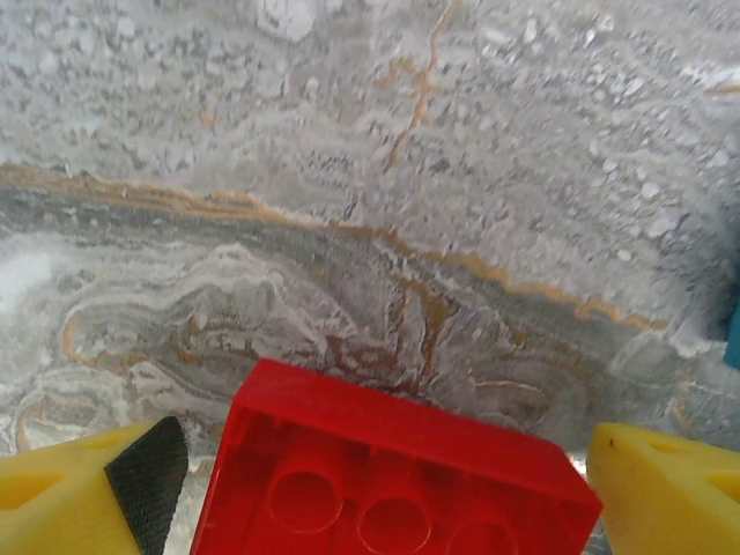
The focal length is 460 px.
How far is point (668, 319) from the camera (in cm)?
9.3
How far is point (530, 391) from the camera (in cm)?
9.6
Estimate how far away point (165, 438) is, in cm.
8.7
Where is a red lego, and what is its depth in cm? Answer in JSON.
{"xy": [335, 467], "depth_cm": 7.1}
